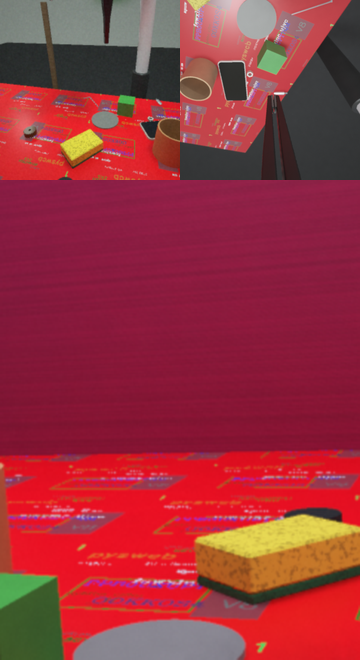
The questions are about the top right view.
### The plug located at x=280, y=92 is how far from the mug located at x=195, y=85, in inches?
10

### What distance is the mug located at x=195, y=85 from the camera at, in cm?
41

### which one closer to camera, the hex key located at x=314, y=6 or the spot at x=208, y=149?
hex key located at x=314, y=6

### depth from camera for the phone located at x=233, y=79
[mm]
431

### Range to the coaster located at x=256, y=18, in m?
0.33

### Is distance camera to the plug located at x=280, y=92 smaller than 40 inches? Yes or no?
Yes

